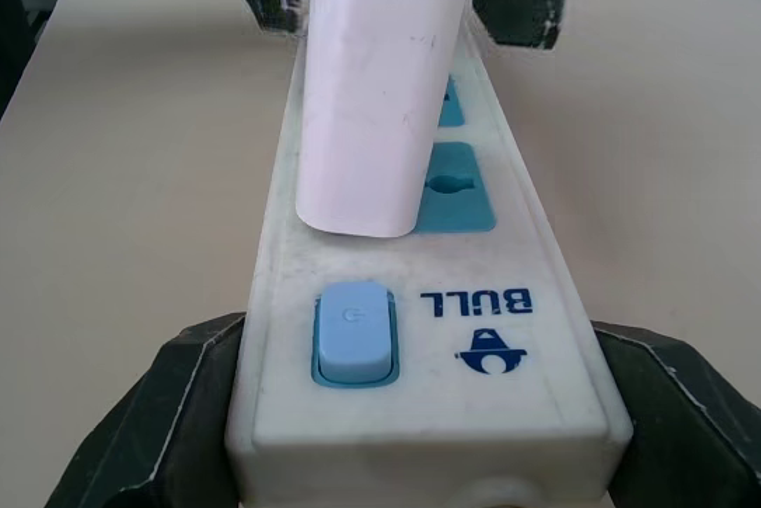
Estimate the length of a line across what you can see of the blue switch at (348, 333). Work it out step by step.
True size ≈ 1.1 cm
Opposite edges: (317, 333), (391, 333)
Apparent size = 391 - 317 = 74 px
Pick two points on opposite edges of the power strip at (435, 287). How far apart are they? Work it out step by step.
True size ≈ 5.6 cm
Opposite edges: (241, 351), (558, 247)
Apparent size = sqrt((558 - 241)^2 + (351 - 247)^2) = 334 px
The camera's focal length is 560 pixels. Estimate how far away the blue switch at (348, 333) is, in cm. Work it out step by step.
Depth = focal length * true size / apparent size = 560 * 1.1 / 74 = 8.3 cm
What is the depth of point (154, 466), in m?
0.058
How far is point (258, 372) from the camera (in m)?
0.079
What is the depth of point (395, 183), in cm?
9.1
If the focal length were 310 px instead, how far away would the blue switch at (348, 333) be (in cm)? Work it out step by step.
Depth = focal length * true size / apparent size = 310 * 1.1 / 74 = 4.6 cm
